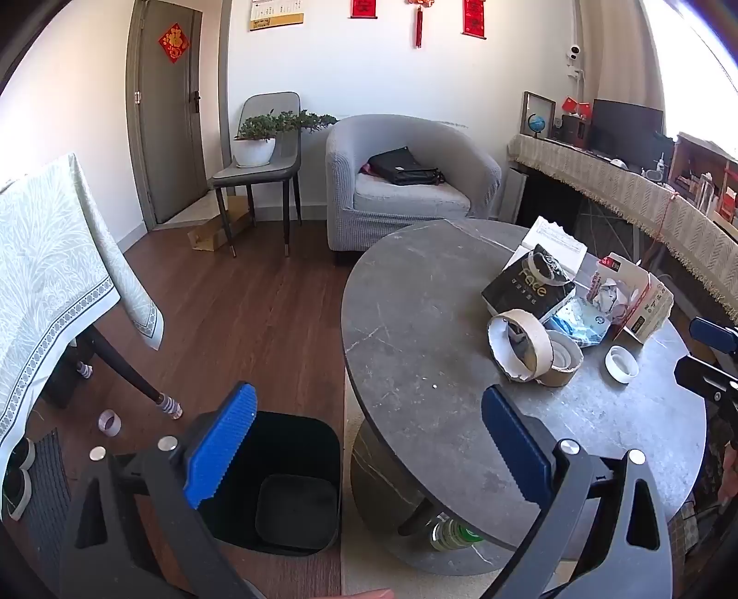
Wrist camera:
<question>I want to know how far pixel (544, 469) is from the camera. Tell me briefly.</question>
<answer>Close to 5.6 cm.</answer>
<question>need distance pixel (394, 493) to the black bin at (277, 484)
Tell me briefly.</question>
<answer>About 28.6 cm apart.</answer>
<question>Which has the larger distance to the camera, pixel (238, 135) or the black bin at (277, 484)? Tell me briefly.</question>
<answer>Probably pixel (238, 135).</answer>
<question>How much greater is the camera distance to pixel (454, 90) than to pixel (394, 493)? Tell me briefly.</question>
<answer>Estimated 77.1 cm.</answer>
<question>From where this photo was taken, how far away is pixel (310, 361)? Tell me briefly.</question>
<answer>It's 85.6 cm away.</answer>
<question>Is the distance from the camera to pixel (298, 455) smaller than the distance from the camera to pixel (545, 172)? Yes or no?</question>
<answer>yes</answer>
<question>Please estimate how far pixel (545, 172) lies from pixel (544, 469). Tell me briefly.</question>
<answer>Looks like 157.8 cm.</answer>
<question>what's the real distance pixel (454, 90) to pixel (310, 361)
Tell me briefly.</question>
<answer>I get 159.2 cm.</answer>
